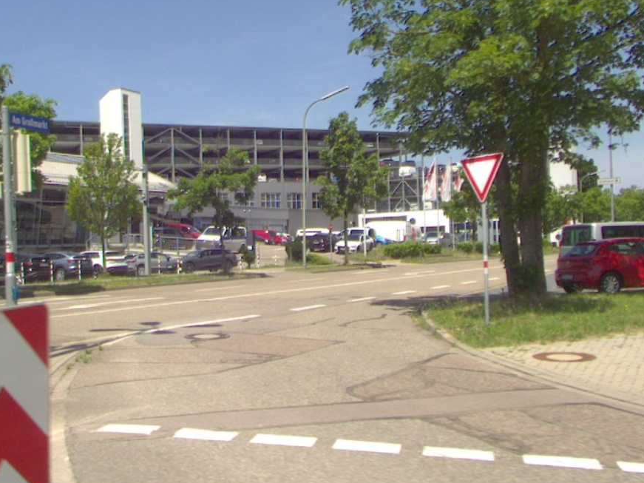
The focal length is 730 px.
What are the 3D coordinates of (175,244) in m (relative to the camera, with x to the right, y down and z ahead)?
(-10.47, 0.21, 50.83)

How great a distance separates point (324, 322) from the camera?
1528cm

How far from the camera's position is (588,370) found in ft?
30.6

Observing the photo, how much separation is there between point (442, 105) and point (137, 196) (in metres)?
19.5

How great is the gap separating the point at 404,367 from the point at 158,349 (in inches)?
149

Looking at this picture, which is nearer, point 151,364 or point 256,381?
point 256,381

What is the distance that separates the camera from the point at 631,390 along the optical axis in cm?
827

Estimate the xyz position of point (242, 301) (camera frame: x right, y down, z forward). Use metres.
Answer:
(-2.34, 1.68, 20.89)

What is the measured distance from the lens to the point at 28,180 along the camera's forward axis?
10089mm

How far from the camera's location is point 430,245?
211 ft

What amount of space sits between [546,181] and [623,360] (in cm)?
579

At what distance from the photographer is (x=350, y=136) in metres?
43.8

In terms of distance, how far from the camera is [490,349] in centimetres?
1118

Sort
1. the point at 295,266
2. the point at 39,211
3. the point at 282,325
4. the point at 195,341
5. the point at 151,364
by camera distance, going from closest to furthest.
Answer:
the point at 151,364 → the point at 195,341 → the point at 282,325 → the point at 295,266 → the point at 39,211

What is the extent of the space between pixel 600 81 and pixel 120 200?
24.8m

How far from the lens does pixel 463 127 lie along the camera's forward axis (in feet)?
47.4

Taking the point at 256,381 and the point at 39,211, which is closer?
the point at 256,381

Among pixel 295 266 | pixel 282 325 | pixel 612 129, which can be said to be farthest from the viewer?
pixel 295 266

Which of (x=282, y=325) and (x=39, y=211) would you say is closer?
(x=282, y=325)

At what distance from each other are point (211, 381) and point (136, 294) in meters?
16.8

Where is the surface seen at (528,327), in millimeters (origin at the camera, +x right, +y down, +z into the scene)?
(3245, 1325, 12082)

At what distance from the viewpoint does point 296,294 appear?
24.0 meters

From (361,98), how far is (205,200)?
16862mm
